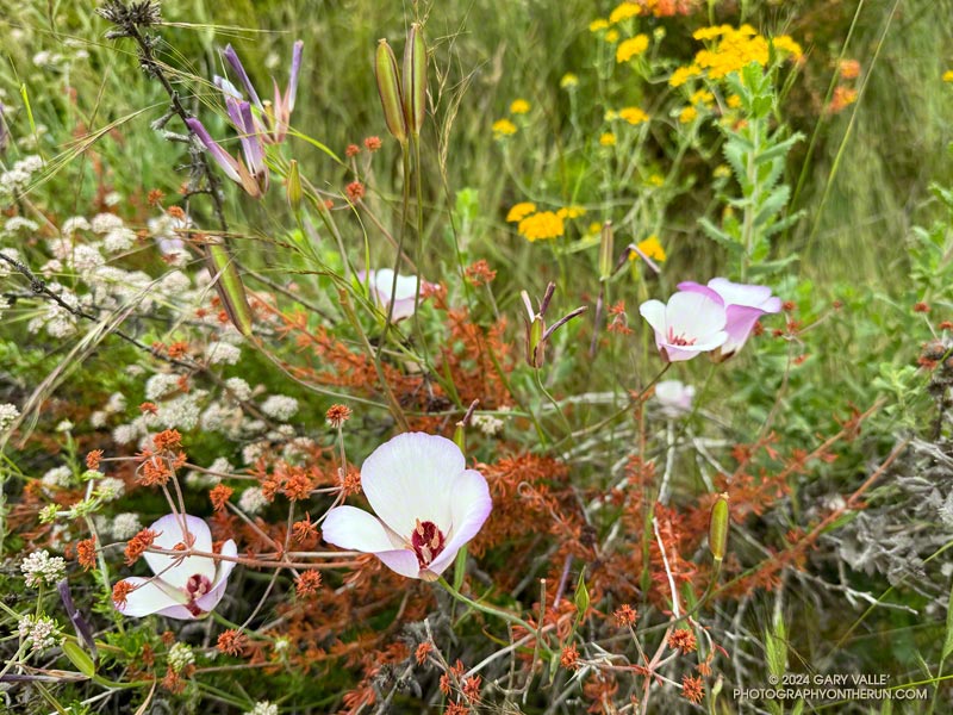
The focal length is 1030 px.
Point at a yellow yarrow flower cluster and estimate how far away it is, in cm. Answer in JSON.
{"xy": [732, 53], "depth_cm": 53.1}
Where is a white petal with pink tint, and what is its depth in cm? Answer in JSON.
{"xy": [411, 480], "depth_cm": 37.6}
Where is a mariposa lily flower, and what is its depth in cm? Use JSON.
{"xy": [413, 507], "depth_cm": 37.8}
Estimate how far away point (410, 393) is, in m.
0.504
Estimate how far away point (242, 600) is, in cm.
50.7
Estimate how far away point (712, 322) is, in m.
0.432
